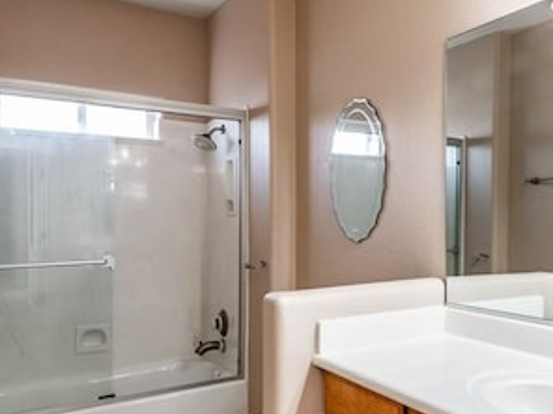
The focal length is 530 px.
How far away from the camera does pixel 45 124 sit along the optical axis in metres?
3.22

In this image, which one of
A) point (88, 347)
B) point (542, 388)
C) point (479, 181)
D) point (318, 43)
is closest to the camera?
point (542, 388)

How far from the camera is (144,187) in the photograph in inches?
137

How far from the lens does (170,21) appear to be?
399cm

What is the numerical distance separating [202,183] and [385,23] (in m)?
1.71

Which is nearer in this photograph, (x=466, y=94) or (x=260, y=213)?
(x=466, y=94)

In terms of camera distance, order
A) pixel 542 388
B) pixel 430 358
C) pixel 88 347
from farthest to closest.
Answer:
pixel 88 347 > pixel 430 358 > pixel 542 388

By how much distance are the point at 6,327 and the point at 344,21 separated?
2.38 meters

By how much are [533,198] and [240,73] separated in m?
2.30

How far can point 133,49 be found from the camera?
153 inches

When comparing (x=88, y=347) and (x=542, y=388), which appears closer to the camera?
(x=542, y=388)

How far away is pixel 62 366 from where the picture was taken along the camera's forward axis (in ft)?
10.6

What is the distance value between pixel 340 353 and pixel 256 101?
1.96 m

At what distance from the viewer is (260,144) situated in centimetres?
314

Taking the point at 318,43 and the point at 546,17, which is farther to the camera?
the point at 318,43

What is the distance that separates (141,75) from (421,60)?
92.5 inches

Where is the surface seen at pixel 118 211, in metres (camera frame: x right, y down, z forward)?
(-0.90, 0.04, 3.43)

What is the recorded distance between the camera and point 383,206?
2.27m

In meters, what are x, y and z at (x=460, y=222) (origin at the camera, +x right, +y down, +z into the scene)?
(0.67, 0.06, 1.83)

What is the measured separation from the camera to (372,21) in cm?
237

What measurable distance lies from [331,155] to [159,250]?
1.43 meters

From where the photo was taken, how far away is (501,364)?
1.38 metres

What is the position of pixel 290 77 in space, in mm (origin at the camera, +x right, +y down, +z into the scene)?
(105, -712, 3047)
